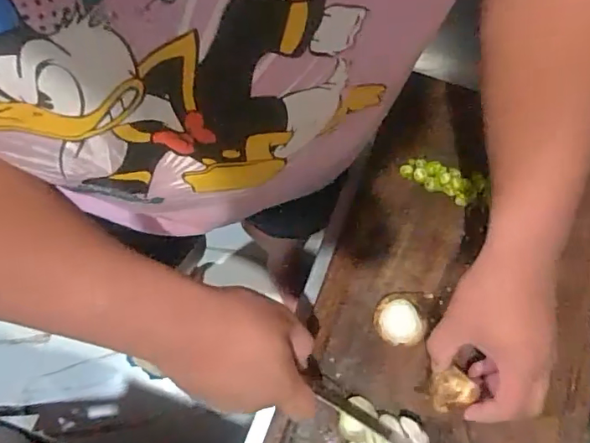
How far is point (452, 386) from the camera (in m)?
0.448
